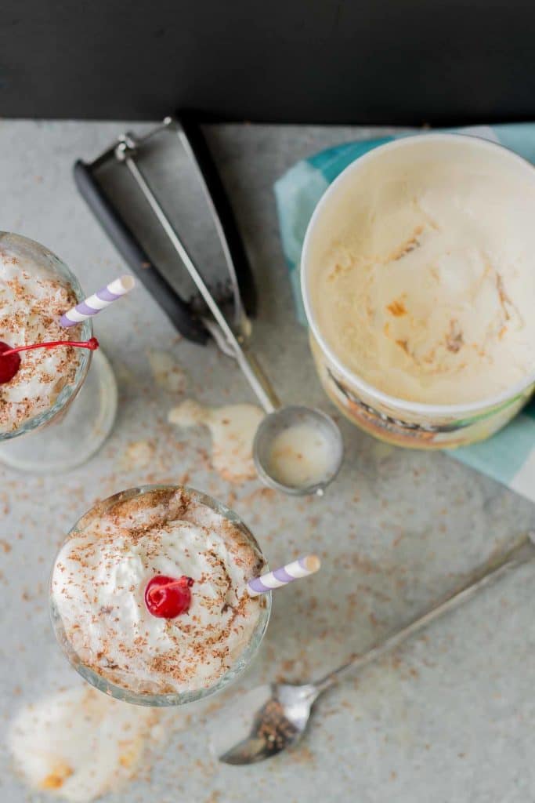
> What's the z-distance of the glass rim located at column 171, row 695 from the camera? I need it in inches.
approximately 21.5 inches
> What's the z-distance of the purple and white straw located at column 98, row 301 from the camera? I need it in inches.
approximately 19.8 inches
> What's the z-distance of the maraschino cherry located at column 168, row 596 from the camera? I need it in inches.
approximately 20.9 inches
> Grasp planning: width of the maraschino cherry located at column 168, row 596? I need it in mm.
approximately 19 millimetres
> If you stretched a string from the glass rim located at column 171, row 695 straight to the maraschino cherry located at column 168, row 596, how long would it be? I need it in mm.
approximately 46 millimetres
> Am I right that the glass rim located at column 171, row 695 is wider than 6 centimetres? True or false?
true
